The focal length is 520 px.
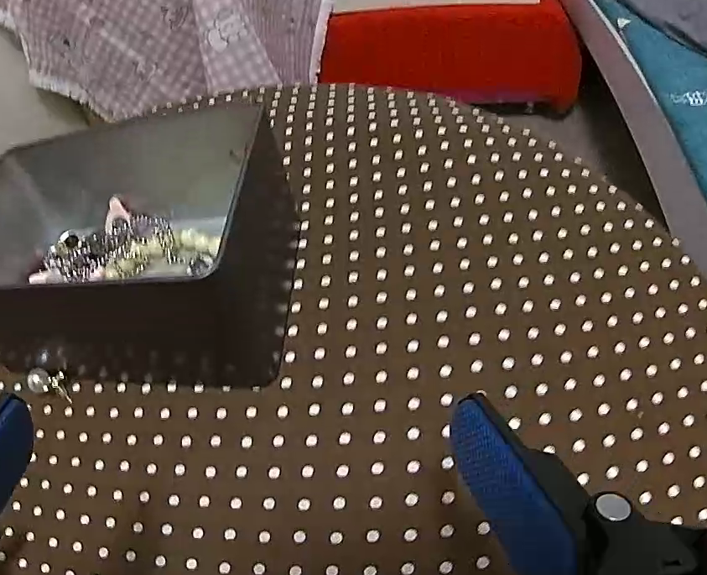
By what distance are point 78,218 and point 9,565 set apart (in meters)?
0.184

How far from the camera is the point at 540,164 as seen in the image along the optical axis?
245mm

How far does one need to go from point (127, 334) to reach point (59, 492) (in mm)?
75

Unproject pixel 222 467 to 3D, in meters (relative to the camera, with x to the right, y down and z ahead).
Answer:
(-0.045, 0.065, 0.175)

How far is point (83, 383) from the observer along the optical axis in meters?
0.203

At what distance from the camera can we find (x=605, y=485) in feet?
0.504

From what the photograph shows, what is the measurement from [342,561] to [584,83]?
1617 mm

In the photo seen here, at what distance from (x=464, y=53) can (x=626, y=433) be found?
1.253 meters

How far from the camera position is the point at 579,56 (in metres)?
1.184

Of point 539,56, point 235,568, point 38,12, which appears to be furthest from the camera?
point 539,56

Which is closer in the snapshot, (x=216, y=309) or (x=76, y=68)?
(x=216, y=309)

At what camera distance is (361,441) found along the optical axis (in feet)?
0.578

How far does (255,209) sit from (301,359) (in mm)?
61

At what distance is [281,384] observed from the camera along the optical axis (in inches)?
7.65

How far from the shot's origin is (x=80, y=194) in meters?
0.237

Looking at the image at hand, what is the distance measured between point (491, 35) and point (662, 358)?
120.9 centimetres

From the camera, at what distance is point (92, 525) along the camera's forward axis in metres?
0.162

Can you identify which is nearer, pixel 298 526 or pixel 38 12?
pixel 298 526

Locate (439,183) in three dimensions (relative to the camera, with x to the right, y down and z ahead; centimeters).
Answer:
(4.3, -4.9, 24.6)

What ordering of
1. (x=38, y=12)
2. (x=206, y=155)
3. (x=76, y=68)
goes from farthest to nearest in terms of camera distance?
(x=76, y=68)
(x=38, y=12)
(x=206, y=155)

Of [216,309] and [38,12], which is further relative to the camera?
[38,12]

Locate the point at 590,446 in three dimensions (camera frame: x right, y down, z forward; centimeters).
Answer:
(8.5, 5.5, 16.3)

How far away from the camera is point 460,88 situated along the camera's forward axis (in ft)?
4.292
